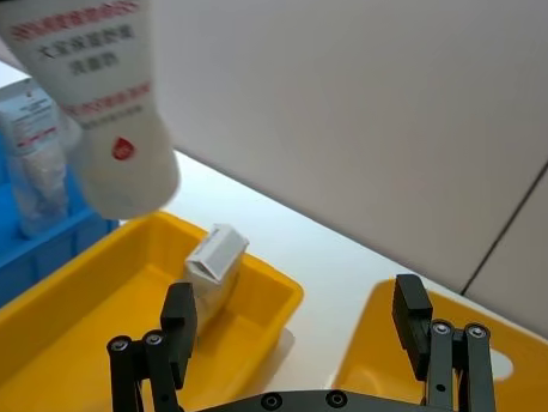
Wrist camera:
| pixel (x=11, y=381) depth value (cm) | 36.8 |
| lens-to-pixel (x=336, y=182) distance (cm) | 60.6 |
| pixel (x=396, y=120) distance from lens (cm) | 52.6 |
